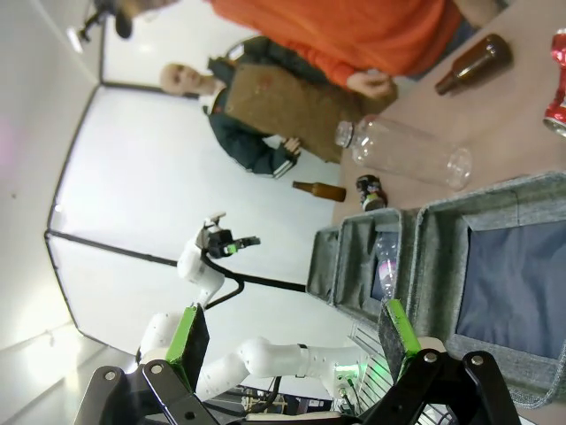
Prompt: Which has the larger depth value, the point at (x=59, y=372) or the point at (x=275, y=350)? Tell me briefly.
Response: The point at (x=59, y=372), I'd say.

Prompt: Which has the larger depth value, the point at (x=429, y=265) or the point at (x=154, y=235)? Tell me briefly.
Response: The point at (x=154, y=235), I'd say.

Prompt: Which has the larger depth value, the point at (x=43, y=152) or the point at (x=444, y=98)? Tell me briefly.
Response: The point at (x=43, y=152), I'd say.

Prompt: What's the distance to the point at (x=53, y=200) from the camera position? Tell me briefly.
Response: Close to 138 centimetres.

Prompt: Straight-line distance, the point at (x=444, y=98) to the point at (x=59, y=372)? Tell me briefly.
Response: Close to 270 centimetres.

